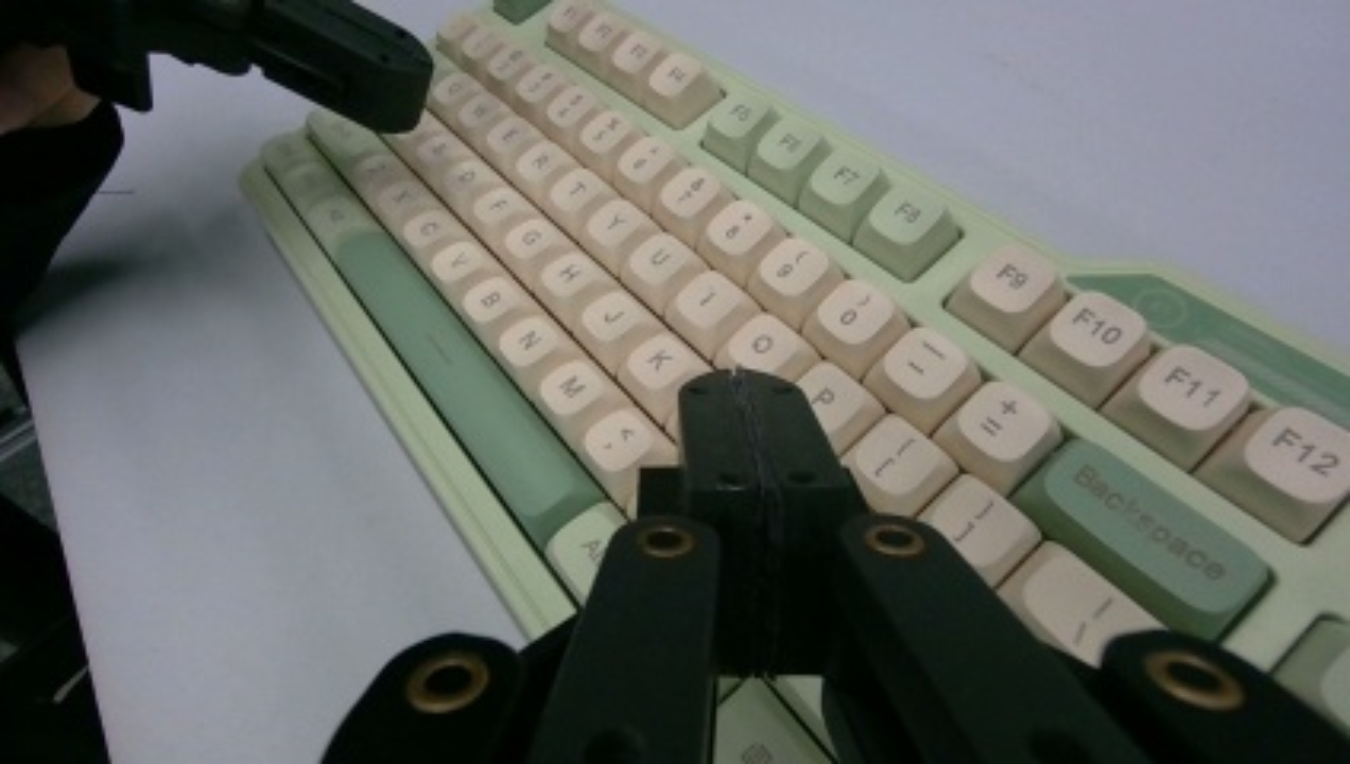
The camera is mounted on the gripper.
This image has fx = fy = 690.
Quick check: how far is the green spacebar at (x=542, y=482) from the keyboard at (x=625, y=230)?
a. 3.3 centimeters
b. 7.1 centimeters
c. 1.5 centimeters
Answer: b. 7.1 centimeters
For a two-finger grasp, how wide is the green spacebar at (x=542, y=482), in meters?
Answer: 0.018 meters.
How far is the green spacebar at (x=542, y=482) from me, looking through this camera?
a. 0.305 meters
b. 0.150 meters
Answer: b. 0.150 meters
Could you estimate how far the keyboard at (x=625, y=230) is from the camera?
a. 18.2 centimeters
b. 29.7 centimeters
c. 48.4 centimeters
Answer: a. 18.2 centimeters
